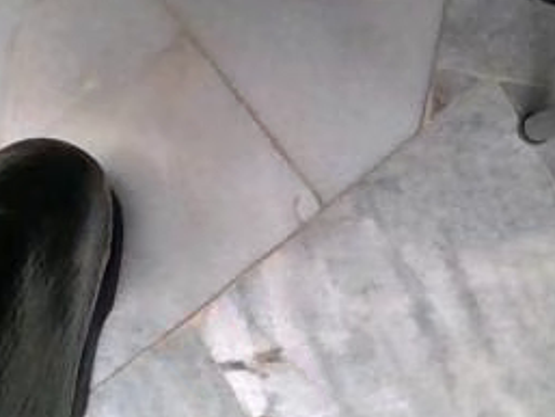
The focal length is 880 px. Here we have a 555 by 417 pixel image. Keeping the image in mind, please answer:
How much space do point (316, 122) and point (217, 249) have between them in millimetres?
118

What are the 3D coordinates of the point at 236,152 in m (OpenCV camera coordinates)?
(-0.030, -0.042, 0.641)

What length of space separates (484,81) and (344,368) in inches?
9.34

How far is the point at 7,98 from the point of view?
0.623 meters

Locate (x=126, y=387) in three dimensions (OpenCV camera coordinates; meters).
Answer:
(-0.110, 0.129, 0.655)

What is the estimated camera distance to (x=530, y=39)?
2.119 ft

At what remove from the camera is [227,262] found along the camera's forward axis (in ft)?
2.129

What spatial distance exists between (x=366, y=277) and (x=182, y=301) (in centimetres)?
13.6

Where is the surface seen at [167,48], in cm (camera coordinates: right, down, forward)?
(-8.0, -11.7, 62.8)

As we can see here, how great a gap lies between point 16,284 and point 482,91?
60.8cm

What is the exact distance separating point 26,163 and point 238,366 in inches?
22.80

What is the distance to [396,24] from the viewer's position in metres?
0.639

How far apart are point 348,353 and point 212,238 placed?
132 millimetres

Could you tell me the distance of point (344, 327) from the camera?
0.659m

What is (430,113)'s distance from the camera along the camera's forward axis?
64.7 centimetres

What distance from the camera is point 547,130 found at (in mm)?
596

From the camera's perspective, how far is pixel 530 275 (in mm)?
665

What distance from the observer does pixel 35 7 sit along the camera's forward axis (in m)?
0.617
